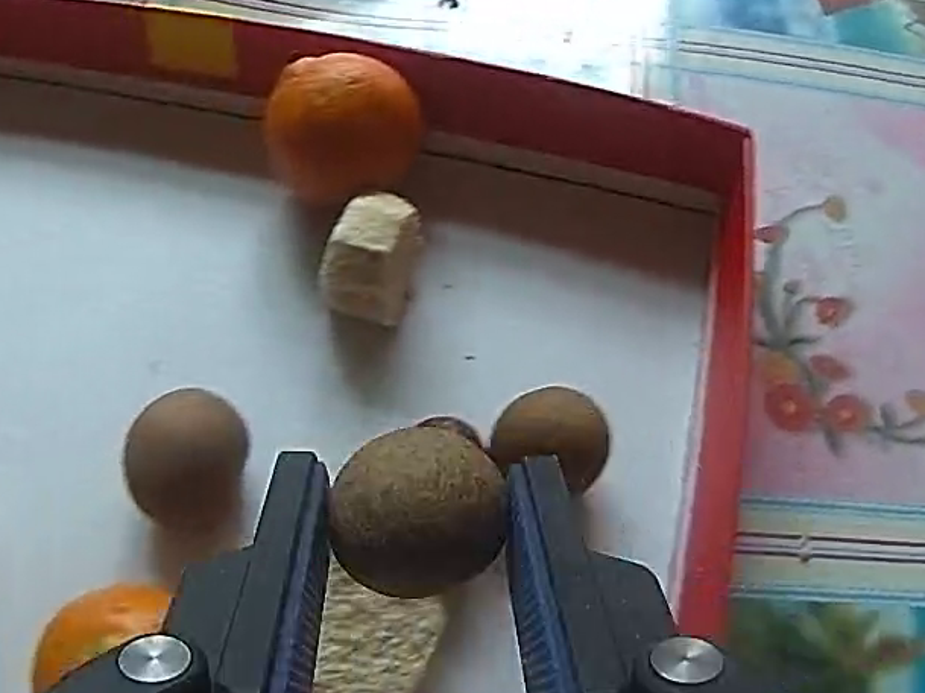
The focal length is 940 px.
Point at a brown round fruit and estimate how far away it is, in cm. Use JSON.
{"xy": [419, 503], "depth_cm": 11.2}
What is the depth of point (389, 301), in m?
0.188
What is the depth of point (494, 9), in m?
0.272
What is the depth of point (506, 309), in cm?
20.2
